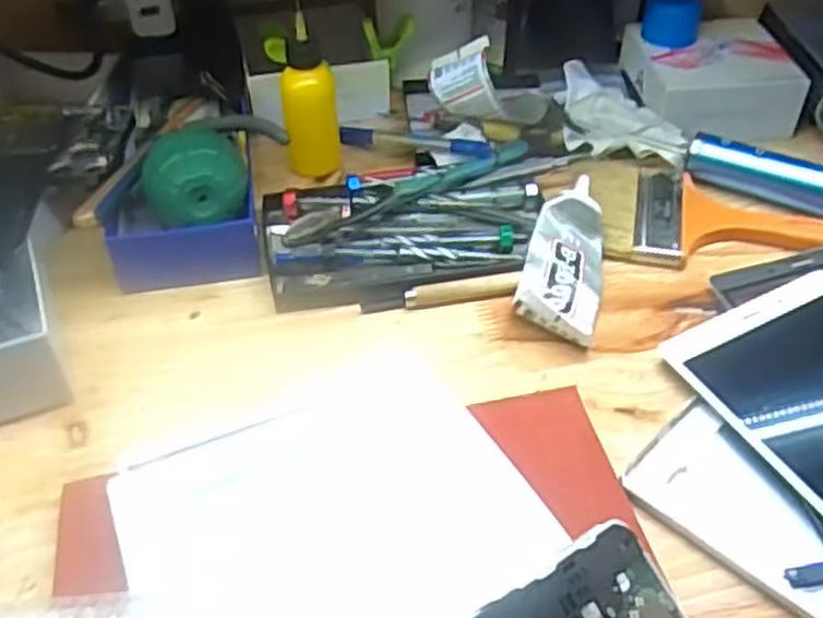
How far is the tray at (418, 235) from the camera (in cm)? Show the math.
Edges: (262, 240), (532, 227)
Physical span ≈ 16.4 cm
Apparent span = sqrt((532 - 262)^2 + (240 - 227)^2) = 270 px
Focal length ≈ 830 px
Depth = focal length * physical span / apparent span = 830 * 16.4 / 270 = 50.4 cm
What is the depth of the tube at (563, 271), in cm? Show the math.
Edges: (587, 174), (551, 332)
Physical span ≈ 9.5 cm
Apparent span = sqrt((587 - 551)^2 + (332 - 174)^2) = 162 px
Depth = focal length * physical span / apparent span = 830 * 9.5 / 162 = 48.7 cm
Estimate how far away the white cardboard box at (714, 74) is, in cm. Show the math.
Edges: (630, 80), (810, 80)
Physical span ≈ 13.4 cm
Apparent span = 810 - 630 = 180 px
Depth = focal length * physical span / apparent span = 830 * 13.4 / 180 = 61.8 cm
